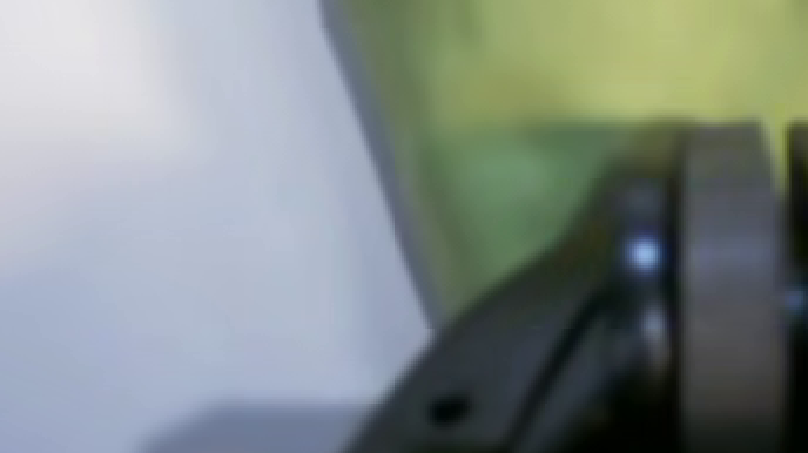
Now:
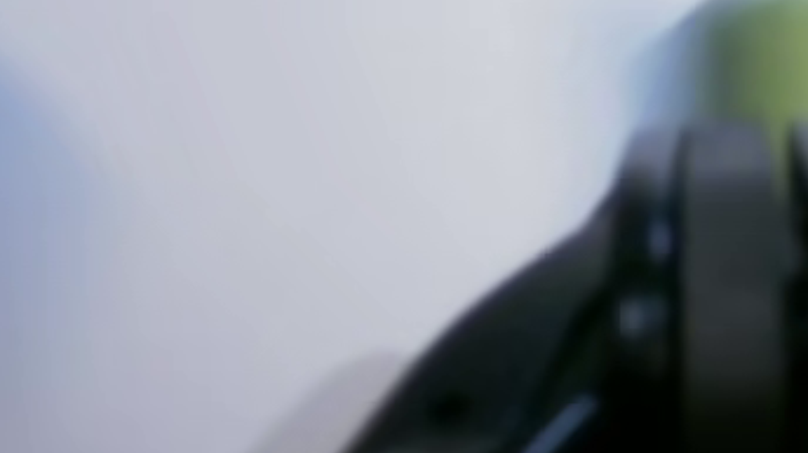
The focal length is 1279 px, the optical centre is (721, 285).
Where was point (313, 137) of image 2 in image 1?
out of view
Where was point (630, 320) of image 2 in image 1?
on the gripper
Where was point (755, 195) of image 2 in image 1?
on the gripper
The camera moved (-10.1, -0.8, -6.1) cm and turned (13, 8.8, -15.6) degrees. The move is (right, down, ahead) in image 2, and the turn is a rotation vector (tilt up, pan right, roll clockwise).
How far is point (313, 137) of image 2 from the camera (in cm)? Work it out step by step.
Same point in image 1: out of view, so can't triangulate
Estimated depth: about 18.6 cm
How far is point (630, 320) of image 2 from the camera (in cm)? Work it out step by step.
Same point in image 1: it moves with the camera, so can't triangulate
Estimated depth: about 9.6 cm
